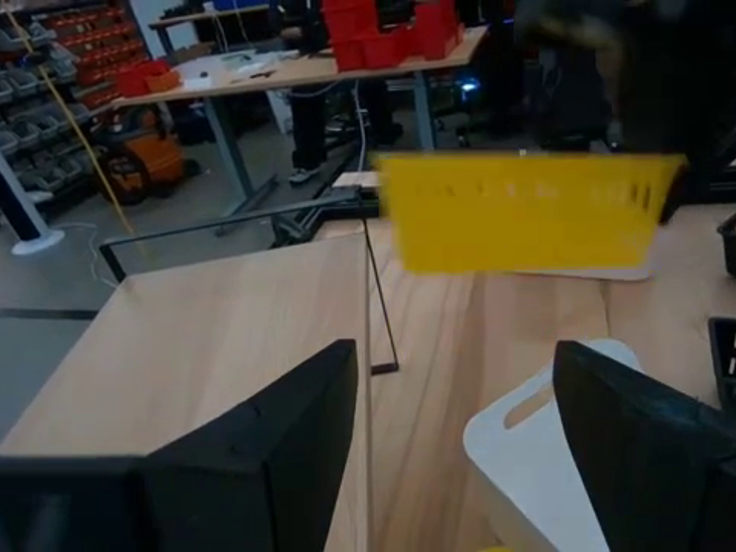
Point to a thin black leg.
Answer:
(381, 295)

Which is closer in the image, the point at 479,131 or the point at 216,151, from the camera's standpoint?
the point at 479,131

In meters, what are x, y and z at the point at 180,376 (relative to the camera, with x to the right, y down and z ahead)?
(-0.108, 0.059, 0.300)

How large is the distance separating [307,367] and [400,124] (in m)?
3.66

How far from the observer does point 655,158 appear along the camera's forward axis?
0.22 metres

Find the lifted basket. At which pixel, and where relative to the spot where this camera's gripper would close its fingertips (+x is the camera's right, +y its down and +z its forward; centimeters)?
(529, 207), offset (5.6, -5.3, 12.2)

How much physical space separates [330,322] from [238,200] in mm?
3413

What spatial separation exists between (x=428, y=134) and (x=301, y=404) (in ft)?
9.51

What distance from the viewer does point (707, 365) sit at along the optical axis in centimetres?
39.0

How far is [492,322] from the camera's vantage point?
0.49 meters

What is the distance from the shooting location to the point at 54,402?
305 millimetres

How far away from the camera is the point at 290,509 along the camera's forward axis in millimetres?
66

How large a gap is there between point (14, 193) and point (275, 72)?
85.67 inches

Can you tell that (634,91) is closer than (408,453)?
Yes

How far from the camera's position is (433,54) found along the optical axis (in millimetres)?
2377

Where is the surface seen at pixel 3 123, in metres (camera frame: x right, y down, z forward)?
(-2.700, -1.138, 3.977)

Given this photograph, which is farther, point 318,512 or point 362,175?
point 362,175

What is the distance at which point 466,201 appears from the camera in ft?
0.75

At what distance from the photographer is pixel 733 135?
22.54 inches
